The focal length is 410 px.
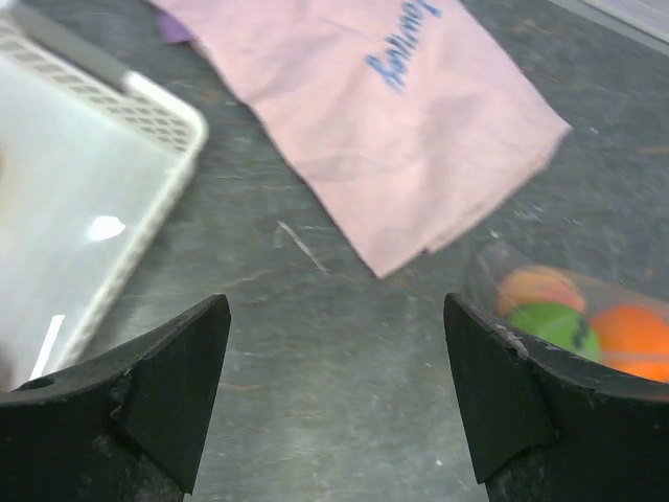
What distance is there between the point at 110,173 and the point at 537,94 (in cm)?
46.2

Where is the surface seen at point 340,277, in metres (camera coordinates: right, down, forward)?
(-0.001, 0.026, 0.395)

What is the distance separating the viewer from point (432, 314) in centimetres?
42.1

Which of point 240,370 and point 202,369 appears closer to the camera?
point 202,369

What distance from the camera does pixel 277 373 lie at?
36.6 centimetres

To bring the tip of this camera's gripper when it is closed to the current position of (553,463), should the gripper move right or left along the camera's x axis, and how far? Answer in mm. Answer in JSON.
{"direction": "right", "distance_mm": 41}

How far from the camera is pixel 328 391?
37.8cm

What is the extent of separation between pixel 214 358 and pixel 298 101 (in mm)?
309

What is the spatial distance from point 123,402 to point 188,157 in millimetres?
242

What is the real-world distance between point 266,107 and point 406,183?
0.509ft

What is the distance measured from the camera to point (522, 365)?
0.279 feet

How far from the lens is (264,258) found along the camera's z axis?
37.5 cm

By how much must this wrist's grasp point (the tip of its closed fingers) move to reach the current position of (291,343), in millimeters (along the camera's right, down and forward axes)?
(-43, 66, 224)

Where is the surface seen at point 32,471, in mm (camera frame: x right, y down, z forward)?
(-44, 31, 57)

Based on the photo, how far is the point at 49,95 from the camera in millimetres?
334

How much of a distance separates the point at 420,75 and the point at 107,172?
318 millimetres

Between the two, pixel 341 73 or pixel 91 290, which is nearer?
pixel 91 290

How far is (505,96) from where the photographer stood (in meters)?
0.448

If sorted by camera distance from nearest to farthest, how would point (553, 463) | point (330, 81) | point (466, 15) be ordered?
point (553, 463), point (330, 81), point (466, 15)

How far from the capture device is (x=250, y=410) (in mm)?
355

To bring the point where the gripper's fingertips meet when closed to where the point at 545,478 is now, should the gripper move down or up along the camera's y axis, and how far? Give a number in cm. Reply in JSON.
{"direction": "down", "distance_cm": 2.4}

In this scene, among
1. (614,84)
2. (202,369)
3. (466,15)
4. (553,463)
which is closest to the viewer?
(553,463)

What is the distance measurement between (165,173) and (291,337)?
7.20 inches

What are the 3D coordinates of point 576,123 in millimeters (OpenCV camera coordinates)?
(302, -162, 518)

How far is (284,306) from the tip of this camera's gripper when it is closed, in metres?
0.234

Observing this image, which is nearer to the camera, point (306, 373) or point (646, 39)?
point (306, 373)

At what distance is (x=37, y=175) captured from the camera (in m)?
0.325
